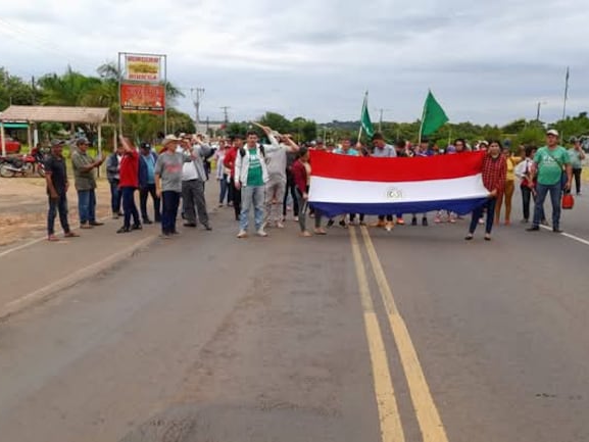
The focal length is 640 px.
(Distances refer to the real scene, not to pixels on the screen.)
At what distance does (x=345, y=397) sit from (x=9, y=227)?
429 inches

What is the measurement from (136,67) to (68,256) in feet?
84.9

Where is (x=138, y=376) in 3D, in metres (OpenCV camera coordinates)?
(-1.15, 1.14, 4.72)

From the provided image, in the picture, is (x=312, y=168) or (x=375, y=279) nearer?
(x=375, y=279)

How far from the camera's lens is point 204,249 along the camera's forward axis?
10.4 metres

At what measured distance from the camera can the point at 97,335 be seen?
18.6 feet

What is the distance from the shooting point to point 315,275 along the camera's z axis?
841cm

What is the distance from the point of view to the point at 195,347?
5.38m

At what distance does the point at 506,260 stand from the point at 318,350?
5269mm

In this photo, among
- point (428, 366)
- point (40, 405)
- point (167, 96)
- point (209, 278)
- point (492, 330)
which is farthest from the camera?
point (167, 96)

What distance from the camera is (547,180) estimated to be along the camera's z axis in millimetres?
13128

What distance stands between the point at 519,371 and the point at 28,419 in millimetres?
3497

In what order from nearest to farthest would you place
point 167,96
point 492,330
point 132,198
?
1. point 492,330
2. point 132,198
3. point 167,96

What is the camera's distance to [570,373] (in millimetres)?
4913

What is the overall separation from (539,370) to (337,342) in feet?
5.31

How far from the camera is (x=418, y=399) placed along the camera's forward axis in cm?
435

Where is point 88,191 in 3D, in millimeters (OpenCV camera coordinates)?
(-4170, -599, 12953)

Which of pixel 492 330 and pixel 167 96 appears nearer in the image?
pixel 492 330

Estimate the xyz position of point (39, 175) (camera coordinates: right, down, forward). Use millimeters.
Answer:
(-11718, -2110, 29365)

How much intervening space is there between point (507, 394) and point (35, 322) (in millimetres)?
4263

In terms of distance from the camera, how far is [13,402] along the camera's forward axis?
166 inches

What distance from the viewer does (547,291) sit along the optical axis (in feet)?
25.1

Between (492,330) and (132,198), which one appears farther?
(132,198)
